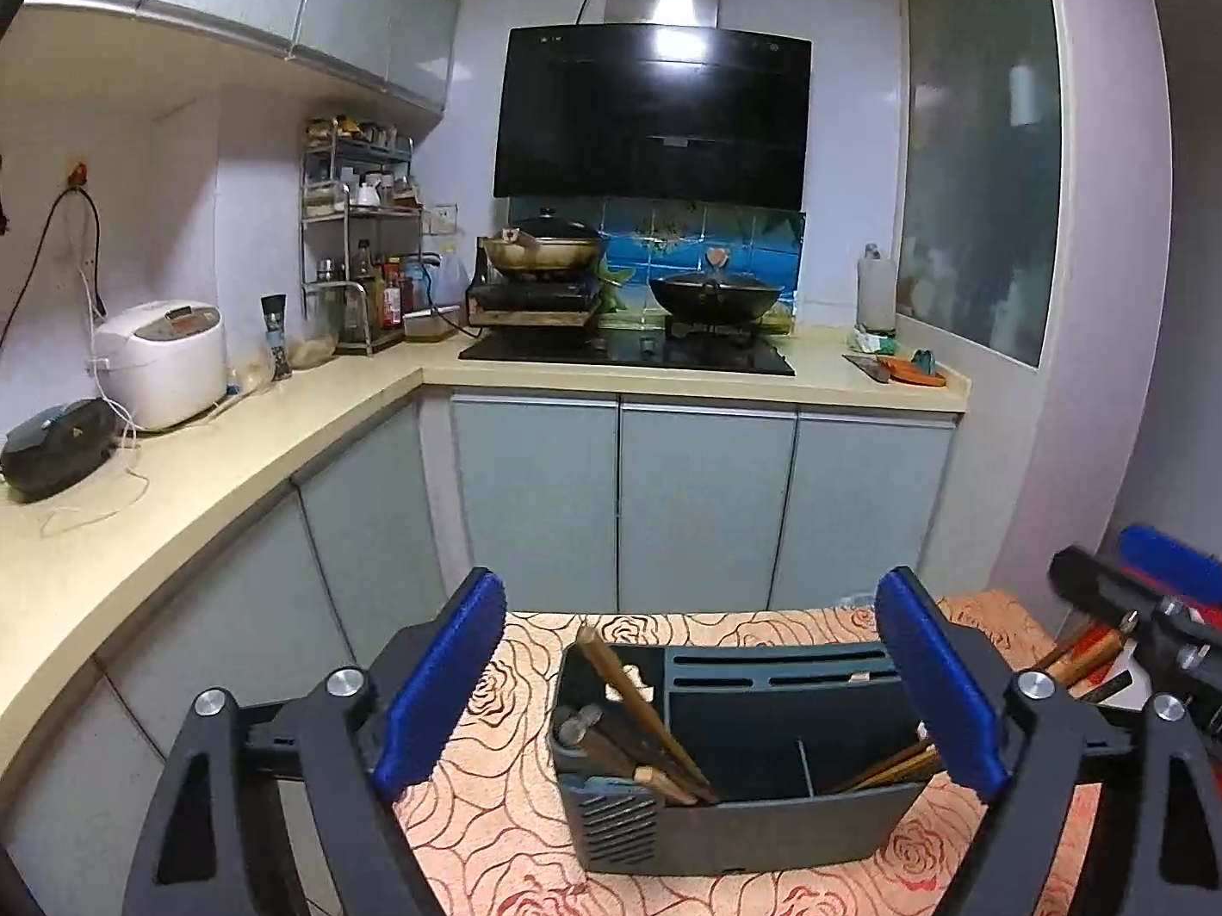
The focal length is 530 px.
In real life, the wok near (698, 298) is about 11.3 inches long.
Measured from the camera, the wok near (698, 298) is 45.0 inches away.
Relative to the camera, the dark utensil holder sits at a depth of 10.2 inches.
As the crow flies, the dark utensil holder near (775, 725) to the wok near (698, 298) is 39.3 inches.
